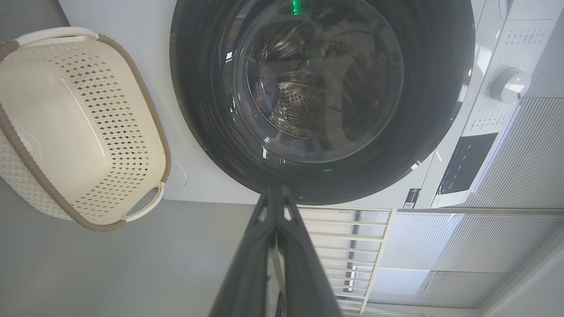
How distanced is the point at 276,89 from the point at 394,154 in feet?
0.84

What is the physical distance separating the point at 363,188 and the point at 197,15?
1.379 ft

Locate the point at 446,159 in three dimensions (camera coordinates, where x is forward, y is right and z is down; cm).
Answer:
(43.3, 33.7, 1.2)

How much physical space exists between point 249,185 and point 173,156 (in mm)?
202

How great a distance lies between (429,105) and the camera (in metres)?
0.34

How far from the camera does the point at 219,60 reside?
360 millimetres

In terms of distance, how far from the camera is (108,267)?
1.531ft

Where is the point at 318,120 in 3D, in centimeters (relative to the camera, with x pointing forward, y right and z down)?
(45.1, 7.8, -6.9)

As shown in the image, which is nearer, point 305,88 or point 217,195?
point 305,88

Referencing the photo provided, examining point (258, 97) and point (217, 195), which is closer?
point (258, 97)

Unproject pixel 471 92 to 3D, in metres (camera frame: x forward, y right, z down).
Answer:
(0.355, 0.324, -0.105)

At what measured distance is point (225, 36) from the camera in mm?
342

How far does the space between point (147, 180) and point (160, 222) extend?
0.27 m

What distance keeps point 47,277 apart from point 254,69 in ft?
1.70

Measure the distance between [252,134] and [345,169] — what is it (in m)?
0.21

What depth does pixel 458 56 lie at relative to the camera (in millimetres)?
292

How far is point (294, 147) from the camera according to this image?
1.576 ft

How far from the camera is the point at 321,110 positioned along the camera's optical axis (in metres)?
0.44

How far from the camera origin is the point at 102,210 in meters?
0.37

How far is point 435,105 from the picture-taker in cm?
33.0
